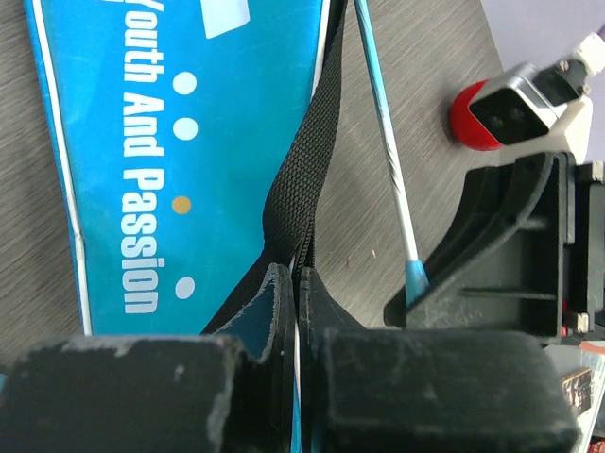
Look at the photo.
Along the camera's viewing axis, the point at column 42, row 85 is 20 cm out.
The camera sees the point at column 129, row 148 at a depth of 21 cm.
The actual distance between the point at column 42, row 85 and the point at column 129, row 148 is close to 5 cm.
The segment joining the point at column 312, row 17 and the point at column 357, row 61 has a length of 11 cm.
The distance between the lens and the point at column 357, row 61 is 34 cm.
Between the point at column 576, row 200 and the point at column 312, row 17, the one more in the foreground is the point at column 576, row 200.
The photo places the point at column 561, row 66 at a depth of 20 cm.
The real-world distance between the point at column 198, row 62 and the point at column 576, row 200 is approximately 23 cm.
